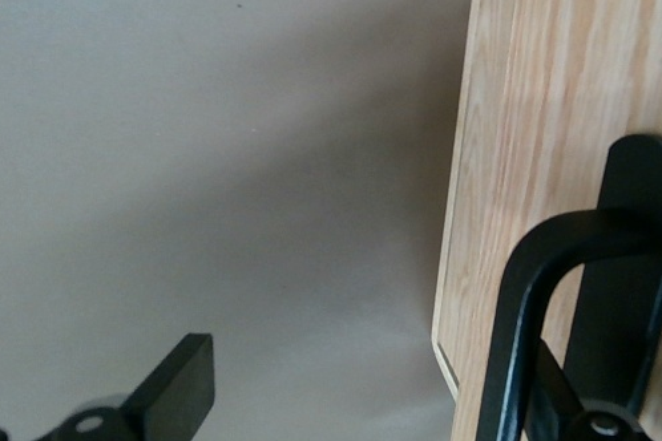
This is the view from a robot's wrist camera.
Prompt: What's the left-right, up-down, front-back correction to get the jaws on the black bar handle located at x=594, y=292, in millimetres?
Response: 71 millimetres to the right, 12 millimetres up, 8 millimetres back.

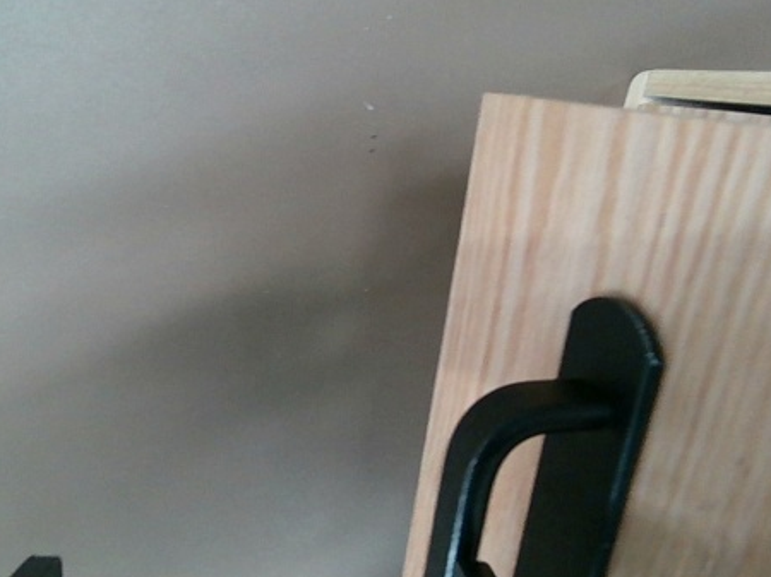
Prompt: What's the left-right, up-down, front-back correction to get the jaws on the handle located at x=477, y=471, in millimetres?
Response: 50 millimetres to the right, 23 millimetres up, 16 millimetres back.

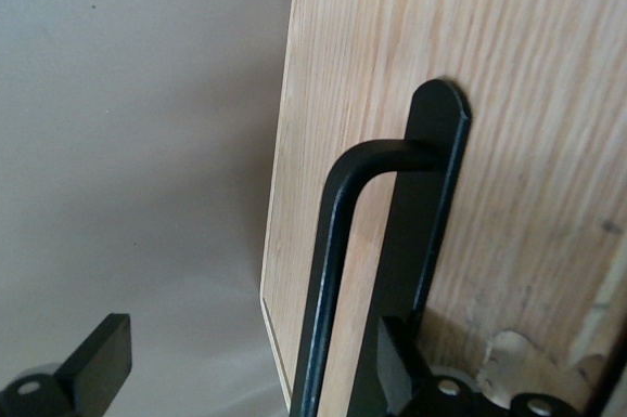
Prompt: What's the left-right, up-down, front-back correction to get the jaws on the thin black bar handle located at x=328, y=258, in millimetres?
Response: 26 millimetres to the right, 30 millimetres up, 31 millimetres back.

